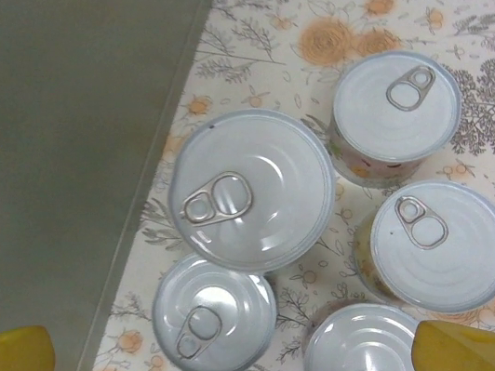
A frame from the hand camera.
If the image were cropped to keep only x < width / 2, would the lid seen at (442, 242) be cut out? Yes.
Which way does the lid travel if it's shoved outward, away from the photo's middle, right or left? Right.
